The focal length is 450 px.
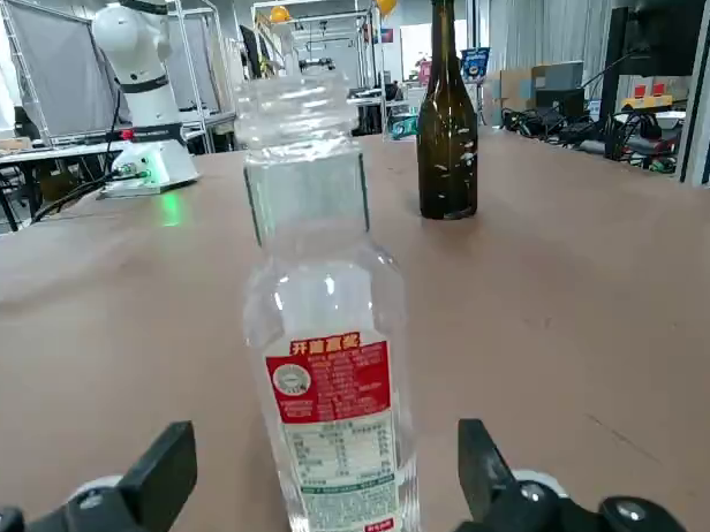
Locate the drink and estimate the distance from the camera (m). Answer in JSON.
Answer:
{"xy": [324, 367], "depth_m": 0.148}

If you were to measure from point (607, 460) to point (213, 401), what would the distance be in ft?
0.805

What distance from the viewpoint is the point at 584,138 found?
46.38 inches

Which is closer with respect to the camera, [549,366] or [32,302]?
[549,366]

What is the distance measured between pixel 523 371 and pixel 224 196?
80.5 centimetres

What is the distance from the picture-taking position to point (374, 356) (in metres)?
0.150

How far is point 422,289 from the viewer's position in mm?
445

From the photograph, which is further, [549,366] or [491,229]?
[491,229]

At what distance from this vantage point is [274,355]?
0.485ft

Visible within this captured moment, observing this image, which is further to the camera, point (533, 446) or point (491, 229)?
point (491, 229)

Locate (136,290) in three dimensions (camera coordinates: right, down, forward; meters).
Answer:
(-0.253, 0.029, 0.516)

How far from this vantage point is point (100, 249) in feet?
2.250

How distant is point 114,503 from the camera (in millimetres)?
93

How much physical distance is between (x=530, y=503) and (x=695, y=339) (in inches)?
12.36

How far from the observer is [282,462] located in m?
0.170

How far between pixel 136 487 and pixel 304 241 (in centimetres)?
7.9

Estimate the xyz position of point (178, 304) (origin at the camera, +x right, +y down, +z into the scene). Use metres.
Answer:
(-0.185, 0.041, 0.467)

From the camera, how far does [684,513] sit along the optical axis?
0.203 metres
